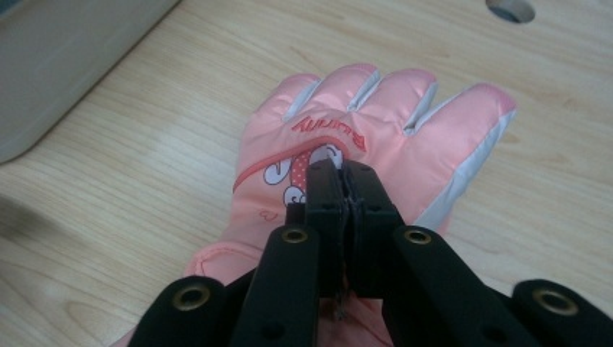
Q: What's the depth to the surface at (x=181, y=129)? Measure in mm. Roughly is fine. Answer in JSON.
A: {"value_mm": 214}
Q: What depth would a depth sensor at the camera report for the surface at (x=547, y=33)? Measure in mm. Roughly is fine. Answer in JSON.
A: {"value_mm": 297}
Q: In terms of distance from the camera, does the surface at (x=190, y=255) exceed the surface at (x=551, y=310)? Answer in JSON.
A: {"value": true}
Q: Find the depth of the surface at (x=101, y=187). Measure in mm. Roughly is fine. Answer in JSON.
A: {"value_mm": 191}
